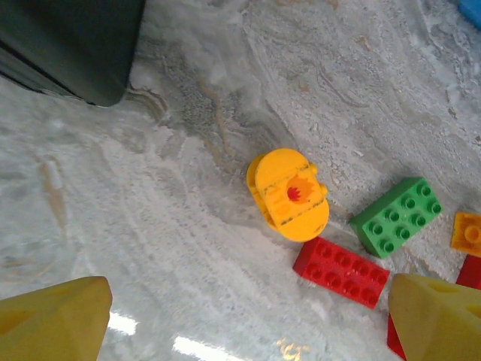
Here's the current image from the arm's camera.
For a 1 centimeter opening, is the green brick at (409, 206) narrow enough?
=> no
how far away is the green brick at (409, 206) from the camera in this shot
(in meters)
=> about 0.218 meters
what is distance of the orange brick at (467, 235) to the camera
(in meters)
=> about 0.237 meters
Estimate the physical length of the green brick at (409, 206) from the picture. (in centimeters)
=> about 6.5 centimeters
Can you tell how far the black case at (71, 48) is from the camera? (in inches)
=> about 4.4 inches
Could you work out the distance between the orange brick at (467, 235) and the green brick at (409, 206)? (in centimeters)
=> about 6.6 centimeters
